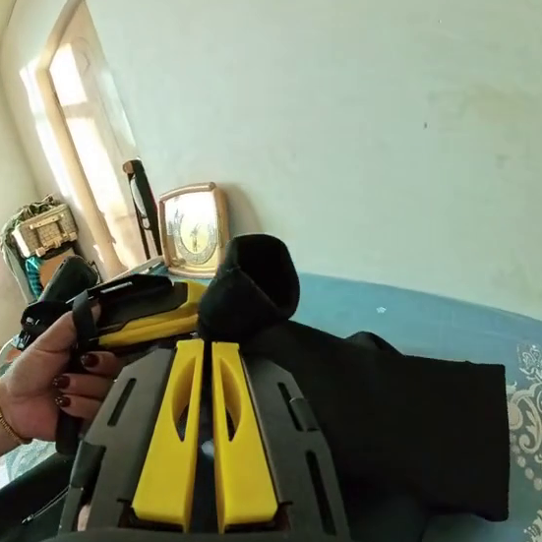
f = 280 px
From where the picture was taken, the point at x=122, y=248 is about 2098 millimeters away.
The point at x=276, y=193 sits 993 millimeters from the camera.
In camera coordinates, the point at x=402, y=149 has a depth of 714 millimeters.
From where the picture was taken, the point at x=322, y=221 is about 934 millimeters away.
